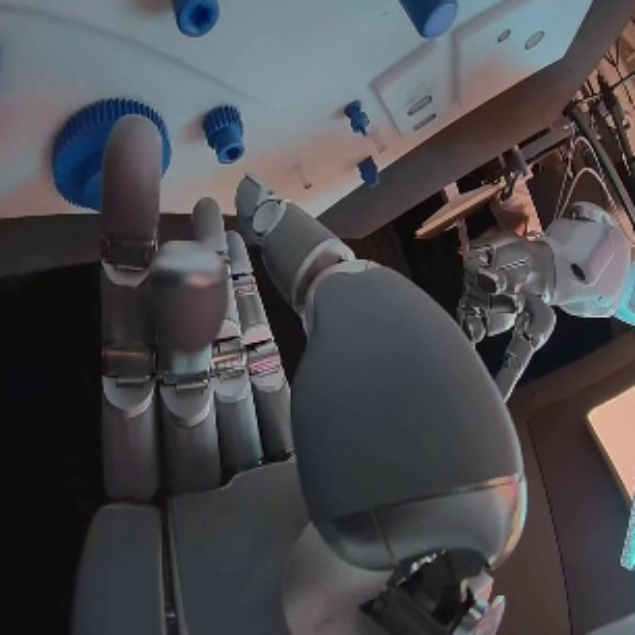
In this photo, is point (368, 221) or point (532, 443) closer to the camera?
point (368, 221)

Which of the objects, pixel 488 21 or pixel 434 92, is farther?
pixel 434 92

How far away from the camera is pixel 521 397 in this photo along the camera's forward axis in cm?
251.0

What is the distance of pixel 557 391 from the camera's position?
2.194m

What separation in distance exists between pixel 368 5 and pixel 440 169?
43.5 cm

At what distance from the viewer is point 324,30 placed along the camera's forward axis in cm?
10.4

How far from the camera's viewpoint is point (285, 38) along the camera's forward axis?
10.0cm

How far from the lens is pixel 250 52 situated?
100mm

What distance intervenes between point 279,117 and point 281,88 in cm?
2.6

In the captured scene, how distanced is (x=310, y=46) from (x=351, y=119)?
0.247ft

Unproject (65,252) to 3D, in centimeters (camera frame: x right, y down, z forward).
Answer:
(-19.3, -3.7, 15.9)

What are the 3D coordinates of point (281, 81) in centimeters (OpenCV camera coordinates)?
(-1.9, -10.1, 12.8)

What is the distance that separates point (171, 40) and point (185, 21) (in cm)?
3.1

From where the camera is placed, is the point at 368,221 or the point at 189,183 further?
the point at 368,221

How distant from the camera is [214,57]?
94 millimetres

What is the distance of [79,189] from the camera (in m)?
0.098

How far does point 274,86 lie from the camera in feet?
0.424

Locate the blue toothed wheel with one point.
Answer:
(104, 150)
